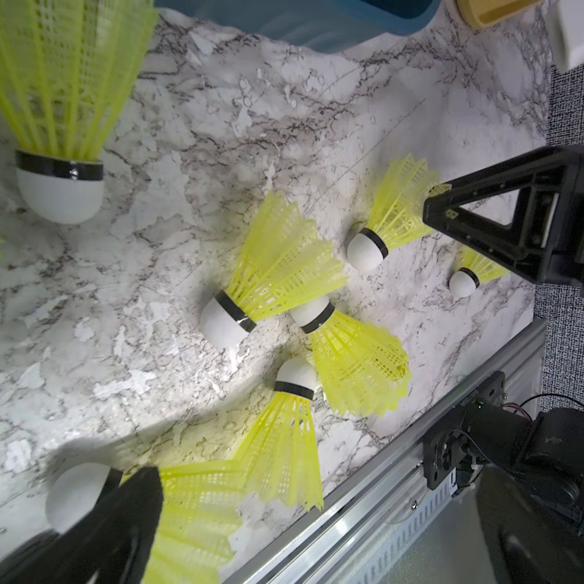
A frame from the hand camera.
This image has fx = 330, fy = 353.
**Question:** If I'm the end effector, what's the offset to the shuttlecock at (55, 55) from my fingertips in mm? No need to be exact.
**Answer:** left by 77 mm, up by 105 mm and forward by 56 mm

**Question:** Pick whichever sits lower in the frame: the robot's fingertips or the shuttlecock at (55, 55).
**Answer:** the robot's fingertips

